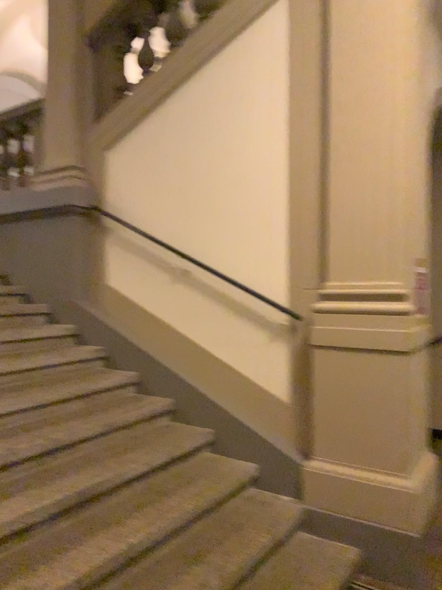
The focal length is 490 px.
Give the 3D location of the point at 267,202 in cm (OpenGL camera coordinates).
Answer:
(30, 54, -309)

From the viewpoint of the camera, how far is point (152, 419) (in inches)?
120

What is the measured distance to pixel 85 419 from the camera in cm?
282

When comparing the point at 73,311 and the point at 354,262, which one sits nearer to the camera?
the point at 354,262

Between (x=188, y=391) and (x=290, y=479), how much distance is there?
2.85ft

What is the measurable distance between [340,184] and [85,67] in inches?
97.7

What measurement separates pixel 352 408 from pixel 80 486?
1.43 meters

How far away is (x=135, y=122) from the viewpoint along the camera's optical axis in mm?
3719

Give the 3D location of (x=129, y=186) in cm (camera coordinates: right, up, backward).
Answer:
(-70, 78, -377)

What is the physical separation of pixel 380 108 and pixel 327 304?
1.08 meters

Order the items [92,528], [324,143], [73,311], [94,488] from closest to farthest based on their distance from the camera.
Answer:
[92,528]
[94,488]
[324,143]
[73,311]

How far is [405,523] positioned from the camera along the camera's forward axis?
249 centimetres

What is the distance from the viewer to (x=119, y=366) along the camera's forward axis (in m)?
3.53

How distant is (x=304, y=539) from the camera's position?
8.40 feet

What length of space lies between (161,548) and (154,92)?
9.65ft

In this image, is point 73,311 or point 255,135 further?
point 73,311

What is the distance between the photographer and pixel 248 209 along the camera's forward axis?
316 cm

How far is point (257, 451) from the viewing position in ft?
9.70

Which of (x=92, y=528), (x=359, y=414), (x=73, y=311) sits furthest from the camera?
(x=73, y=311)

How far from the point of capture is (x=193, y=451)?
2.92 metres

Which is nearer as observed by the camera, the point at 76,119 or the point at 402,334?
the point at 402,334

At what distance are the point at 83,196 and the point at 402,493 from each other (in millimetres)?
3067

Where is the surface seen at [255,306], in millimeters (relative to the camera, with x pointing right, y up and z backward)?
(227, -115, -3139)
